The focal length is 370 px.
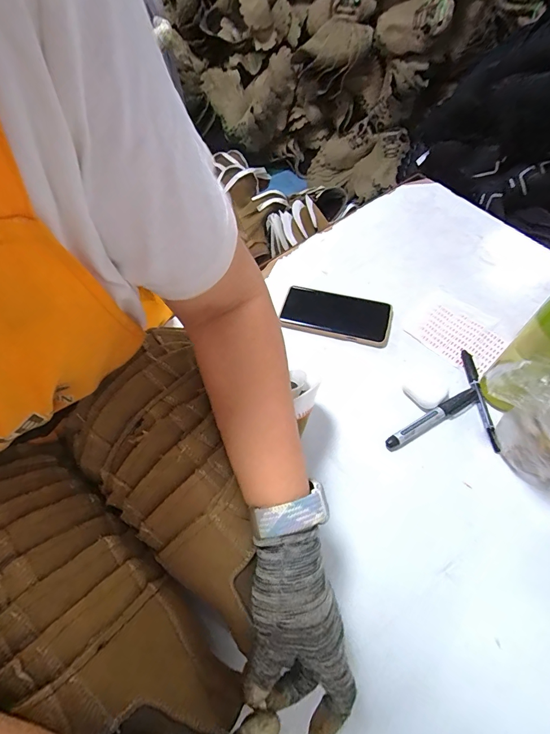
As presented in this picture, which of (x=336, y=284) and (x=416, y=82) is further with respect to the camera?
(x=416, y=82)

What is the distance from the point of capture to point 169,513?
313mm

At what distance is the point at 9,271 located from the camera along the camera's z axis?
18.1cm

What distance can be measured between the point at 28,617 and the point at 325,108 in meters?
2.333

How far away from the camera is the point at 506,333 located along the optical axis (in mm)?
539

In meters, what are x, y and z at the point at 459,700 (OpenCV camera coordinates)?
(0.176, 0.316, 0.353)

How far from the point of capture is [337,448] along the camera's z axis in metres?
0.471

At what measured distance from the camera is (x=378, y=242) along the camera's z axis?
0.655 meters

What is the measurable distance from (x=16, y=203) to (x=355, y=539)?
43.0 cm

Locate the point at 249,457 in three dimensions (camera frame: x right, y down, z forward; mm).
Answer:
(-20, 74, 302)

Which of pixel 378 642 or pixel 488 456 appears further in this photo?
pixel 488 456

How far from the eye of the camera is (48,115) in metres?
0.146

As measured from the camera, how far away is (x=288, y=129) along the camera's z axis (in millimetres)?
2049

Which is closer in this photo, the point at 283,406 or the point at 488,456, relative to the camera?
the point at 283,406

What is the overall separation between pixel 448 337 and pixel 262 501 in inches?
15.41

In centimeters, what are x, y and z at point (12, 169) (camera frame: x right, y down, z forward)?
(-10.6, -8.0, 15.0)

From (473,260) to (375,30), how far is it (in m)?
1.687

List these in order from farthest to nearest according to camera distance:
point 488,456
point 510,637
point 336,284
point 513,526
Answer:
point 336,284 > point 488,456 > point 513,526 > point 510,637

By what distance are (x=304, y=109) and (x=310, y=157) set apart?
0.224 m

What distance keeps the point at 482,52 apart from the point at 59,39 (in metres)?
2.024

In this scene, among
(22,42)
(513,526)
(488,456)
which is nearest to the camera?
(22,42)

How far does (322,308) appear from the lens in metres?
0.584

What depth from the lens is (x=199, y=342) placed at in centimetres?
31.2
